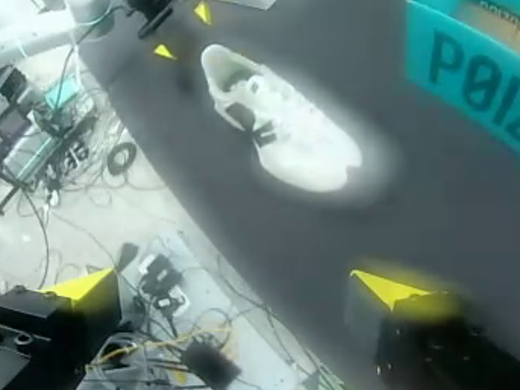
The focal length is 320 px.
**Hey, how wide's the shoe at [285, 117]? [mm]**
96 mm

